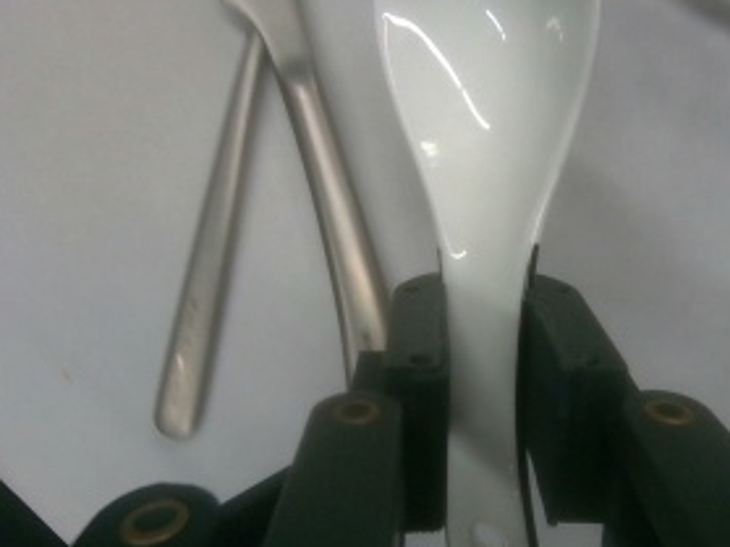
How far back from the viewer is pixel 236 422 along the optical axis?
0.519 ft

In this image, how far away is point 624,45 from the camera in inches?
5.54

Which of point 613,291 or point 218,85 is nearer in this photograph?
point 613,291

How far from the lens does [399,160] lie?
0.154 metres

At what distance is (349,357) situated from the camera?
0.485ft

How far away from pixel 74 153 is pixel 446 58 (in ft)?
0.456

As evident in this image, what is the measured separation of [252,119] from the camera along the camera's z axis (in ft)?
0.540

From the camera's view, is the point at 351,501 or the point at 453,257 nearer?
the point at 351,501

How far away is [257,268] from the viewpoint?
16.1 centimetres

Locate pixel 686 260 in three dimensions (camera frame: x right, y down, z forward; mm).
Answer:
(79, -3, 131)

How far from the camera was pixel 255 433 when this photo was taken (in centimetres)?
15.7

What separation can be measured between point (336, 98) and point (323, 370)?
0.245 feet

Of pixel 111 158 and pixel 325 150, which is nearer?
pixel 325 150

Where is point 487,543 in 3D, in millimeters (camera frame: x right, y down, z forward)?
(20, 43, 89)

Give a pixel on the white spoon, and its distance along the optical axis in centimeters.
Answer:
(485, 137), 7.8 centimeters

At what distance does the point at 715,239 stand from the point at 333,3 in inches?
4.76

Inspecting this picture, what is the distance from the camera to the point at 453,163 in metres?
0.080

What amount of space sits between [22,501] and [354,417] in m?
0.150
